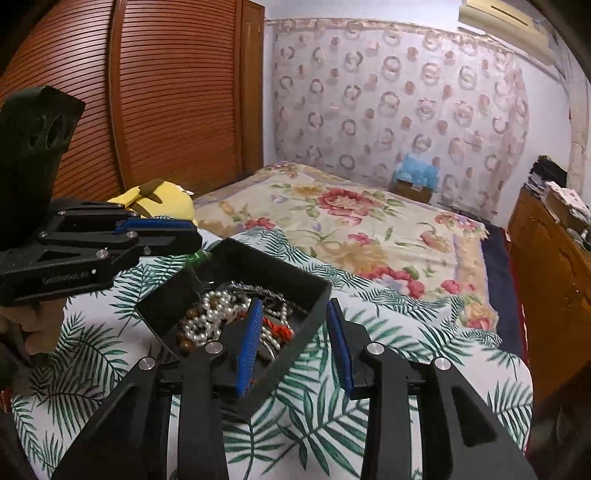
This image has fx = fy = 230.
[request] Is there a black box in this image? Return JSON.
[reply] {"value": true}
[request] Where in the image do you see the slatted wardrobe, and how far from the camera (in centimeters)? Return JSON.
[reply] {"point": [166, 92], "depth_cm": 68}
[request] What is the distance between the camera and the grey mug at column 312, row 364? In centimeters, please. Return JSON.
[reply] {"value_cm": null}
[request] Now determine: the point at column 350, row 165 or the point at column 389, row 106, which is farther from the camera? Return JSON.
[reply] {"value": "point at column 350, row 165"}
